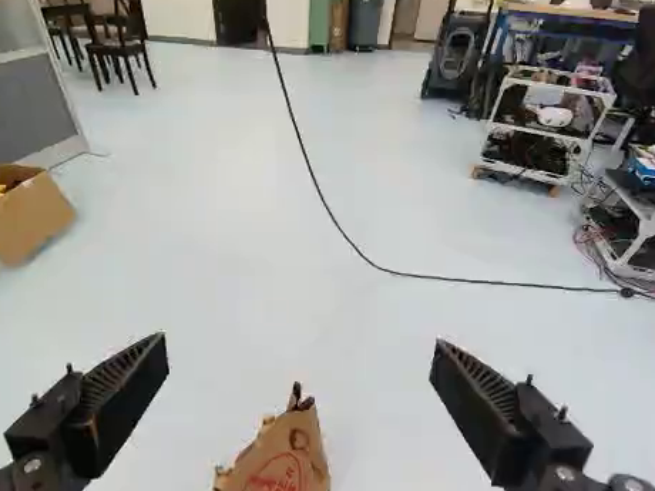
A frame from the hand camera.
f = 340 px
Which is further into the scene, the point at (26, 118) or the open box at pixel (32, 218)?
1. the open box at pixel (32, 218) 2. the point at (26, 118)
2.

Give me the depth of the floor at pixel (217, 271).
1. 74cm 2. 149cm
2.

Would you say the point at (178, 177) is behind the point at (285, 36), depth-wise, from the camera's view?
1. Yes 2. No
2.

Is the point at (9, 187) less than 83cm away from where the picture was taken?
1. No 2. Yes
1.

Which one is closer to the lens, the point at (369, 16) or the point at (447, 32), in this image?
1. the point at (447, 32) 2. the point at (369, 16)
1.

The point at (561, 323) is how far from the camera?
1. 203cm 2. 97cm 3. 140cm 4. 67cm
3.

